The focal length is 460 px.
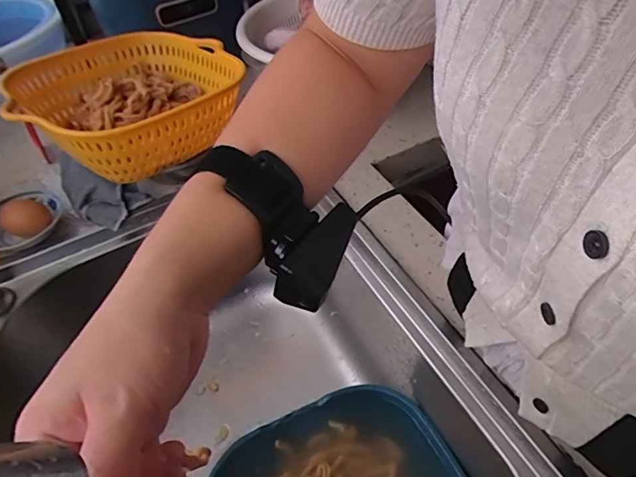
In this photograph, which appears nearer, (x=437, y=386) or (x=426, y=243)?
(x=437, y=386)

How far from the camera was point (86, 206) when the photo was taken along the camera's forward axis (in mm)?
577

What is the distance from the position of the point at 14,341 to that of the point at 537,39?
573mm

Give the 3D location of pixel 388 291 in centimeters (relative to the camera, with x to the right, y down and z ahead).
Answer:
(7.3, 5.5, 47.7)

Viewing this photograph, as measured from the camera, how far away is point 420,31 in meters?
0.28

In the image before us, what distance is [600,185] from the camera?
0.17 m

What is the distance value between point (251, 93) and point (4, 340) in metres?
0.41

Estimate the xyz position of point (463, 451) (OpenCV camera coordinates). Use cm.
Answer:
(13.8, 20.3, 43.3)

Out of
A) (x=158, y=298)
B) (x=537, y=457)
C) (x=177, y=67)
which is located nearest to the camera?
(x=158, y=298)

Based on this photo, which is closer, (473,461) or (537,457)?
(537,457)

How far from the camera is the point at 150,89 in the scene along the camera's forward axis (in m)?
0.56

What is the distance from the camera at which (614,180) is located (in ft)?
0.53

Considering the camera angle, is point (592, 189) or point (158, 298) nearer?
point (592, 189)

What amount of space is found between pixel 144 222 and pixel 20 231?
13.7 centimetres

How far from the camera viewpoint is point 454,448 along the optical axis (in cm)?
44.9

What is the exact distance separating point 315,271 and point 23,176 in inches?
22.79

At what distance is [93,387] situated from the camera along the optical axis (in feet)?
0.63

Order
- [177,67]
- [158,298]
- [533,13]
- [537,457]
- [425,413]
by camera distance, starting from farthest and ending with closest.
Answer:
[177,67] → [425,413] → [537,457] → [158,298] → [533,13]

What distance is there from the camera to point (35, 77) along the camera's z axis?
1.867 feet

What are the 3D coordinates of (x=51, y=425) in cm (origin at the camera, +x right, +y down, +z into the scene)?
(-10.6, 7.5, 19.1)

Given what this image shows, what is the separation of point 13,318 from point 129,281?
388 millimetres

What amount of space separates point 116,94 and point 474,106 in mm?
491

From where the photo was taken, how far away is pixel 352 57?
29.7 cm
